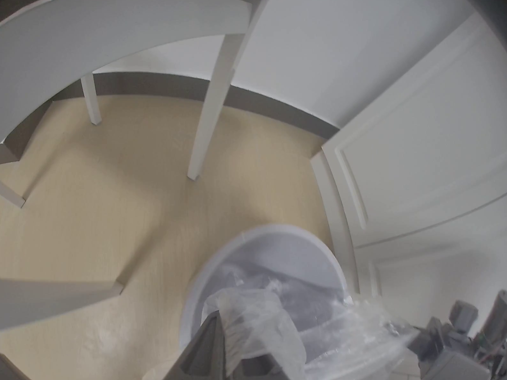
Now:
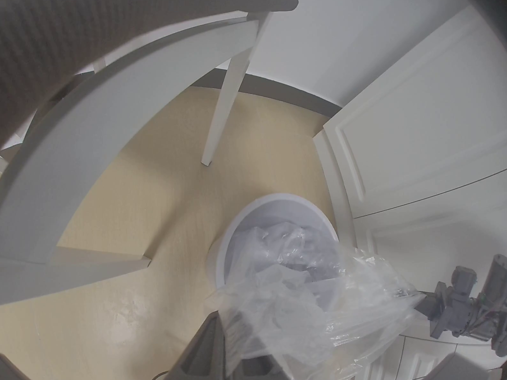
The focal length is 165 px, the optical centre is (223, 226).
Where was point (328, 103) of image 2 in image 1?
[326, 124]
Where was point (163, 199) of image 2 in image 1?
[139, 220]
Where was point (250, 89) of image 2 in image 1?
[244, 105]
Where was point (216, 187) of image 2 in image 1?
[201, 210]
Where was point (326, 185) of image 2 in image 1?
[323, 210]
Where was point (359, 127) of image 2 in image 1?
[360, 148]
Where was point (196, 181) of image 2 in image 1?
[179, 201]
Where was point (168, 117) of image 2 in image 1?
[156, 129]
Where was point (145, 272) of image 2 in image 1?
[114, 304]
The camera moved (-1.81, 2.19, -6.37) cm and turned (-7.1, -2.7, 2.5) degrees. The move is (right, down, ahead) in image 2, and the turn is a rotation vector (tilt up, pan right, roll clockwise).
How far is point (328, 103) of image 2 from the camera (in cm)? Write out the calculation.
Same point in image 1: (326, 124)
Lens distortion: too large to triangulate
Estimated depth ≈ 63.5 cm
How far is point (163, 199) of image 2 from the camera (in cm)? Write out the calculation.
Same point in image 1: (139, 220)
Lens distortion: too large to triangulate
Estimated depth ≈ 43.3 cm
